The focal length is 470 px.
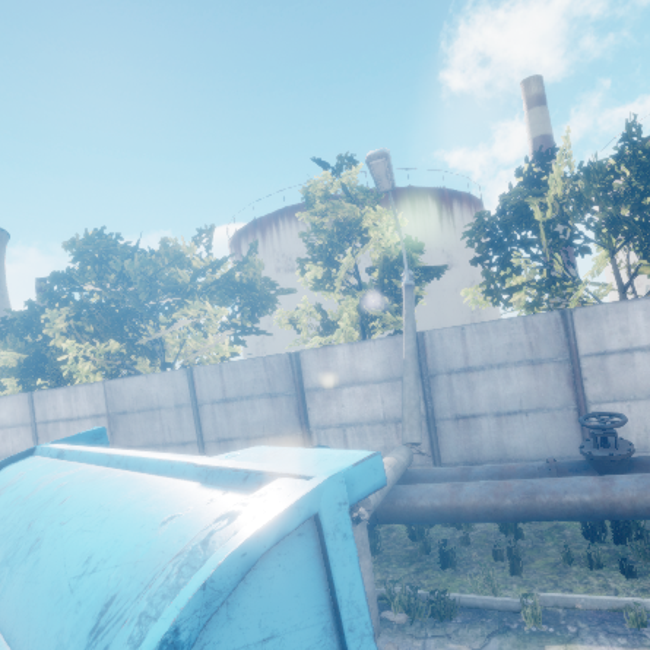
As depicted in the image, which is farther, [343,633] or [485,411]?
[485,411]

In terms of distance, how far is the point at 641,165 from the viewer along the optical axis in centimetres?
1105

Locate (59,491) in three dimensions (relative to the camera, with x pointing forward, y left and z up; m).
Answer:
(3.97, 2.21, -1.41)

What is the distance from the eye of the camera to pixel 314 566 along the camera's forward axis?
204 centimetres

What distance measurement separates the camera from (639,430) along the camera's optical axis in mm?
8263

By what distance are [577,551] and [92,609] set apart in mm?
7010

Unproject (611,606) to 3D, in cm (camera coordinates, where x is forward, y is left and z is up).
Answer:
(517, -337, -332)

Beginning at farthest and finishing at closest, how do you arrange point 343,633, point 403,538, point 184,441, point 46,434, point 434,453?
point 46,434 > point 184,441 > point 434,453 > point 403,538 > point 343,633

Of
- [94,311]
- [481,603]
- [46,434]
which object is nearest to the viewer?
[481,603]

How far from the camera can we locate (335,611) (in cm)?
206

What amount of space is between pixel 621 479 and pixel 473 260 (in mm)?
8366

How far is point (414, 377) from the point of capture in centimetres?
904

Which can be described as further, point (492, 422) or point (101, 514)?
point (492, 422)

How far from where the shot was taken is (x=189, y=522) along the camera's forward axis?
2418mm

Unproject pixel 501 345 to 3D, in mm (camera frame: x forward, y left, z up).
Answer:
(9226, -3576, -432)

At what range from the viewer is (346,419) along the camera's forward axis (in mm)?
10411

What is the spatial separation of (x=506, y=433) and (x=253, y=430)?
5.75m

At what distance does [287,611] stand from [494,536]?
23.1 feet

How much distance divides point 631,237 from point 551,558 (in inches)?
380

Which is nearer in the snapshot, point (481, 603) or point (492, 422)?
point (481, 603)

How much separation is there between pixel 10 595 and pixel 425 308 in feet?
251

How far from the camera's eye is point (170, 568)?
1896mm

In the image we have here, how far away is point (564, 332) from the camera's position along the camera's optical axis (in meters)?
8.81
